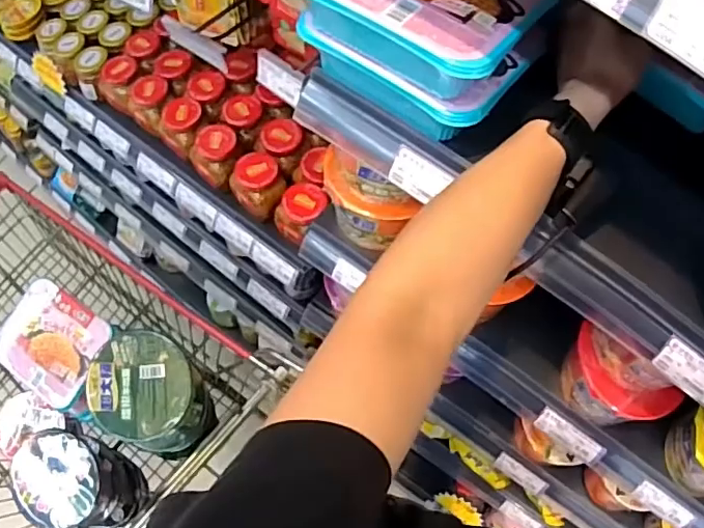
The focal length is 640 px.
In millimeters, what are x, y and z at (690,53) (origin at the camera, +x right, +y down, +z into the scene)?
(172, -112, 285)

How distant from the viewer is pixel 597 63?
480 millimetres

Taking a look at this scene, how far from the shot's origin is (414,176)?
1.837ft

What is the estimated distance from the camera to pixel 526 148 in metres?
0.42

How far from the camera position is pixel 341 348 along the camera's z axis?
1.122 ft

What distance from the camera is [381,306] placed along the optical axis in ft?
1.17

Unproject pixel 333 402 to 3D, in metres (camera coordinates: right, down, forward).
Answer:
(-0.010, 0.068, 0.314)

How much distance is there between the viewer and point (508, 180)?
0.40 m

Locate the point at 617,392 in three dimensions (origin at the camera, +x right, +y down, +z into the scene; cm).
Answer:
(29.8, 14.3, 66.8)

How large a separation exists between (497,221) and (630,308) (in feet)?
0.62

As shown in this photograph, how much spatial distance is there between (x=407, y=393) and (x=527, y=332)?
49.9 centimetres

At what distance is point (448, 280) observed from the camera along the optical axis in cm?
37.5

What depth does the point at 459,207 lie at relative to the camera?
393 mm

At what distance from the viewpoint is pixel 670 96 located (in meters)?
0.56
